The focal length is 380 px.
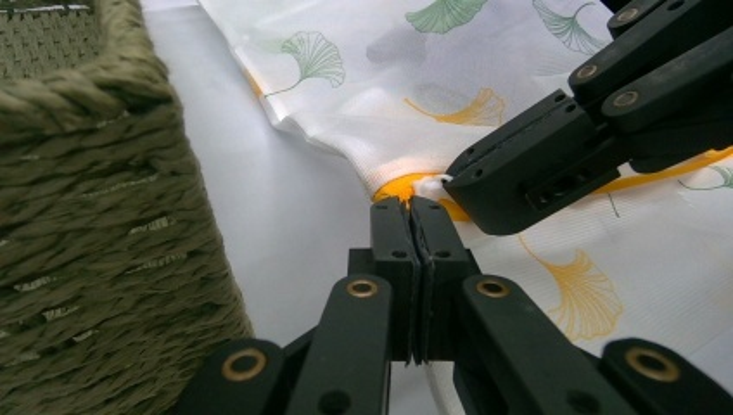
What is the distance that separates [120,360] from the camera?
0.084m

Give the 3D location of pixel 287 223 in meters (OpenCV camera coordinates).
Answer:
(-0.039, 0.008, 0.187)

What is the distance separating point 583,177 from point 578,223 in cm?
11.4

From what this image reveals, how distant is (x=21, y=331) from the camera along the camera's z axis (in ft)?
0.217

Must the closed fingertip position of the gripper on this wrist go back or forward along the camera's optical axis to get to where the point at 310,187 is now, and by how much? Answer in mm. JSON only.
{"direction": "forward", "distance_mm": 93}

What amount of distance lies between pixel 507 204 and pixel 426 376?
75 mm

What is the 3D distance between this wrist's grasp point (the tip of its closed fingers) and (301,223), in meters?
0.085

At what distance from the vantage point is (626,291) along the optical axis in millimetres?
170

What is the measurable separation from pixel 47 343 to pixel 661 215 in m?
0.250

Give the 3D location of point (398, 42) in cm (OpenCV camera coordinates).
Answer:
(2.1, -11.2, 25.4)

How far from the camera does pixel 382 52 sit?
0.254 meters

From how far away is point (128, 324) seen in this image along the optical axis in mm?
78

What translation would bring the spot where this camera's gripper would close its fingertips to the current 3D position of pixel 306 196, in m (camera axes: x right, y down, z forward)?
(-0.042, -0.014, 0.087)

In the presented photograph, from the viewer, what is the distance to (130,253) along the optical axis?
0.066m

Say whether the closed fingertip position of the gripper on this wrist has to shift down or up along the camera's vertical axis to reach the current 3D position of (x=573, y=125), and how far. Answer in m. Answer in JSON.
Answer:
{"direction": "up", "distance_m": 0.027}

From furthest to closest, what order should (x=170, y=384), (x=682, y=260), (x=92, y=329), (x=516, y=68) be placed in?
(x=516, y=68)
(x=682, y=260)
(x=170, y=384)
(x=92, y=329)

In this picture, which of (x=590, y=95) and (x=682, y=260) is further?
(x=682, y=260)

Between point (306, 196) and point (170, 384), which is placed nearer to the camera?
point (170, 384)

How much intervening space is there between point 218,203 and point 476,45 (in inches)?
7.28

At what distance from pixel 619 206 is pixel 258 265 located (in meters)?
0.185

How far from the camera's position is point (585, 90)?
0.091 metres

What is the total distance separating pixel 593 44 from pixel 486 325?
0.815 feet

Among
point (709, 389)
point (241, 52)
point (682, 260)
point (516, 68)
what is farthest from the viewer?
point (241, 52)

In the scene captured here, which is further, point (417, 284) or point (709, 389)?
point (417, 284)

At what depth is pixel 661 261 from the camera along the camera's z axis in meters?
0.182

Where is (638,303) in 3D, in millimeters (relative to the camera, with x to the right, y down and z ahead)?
(123, 43, 168)

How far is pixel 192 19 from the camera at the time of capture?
34.4 cm
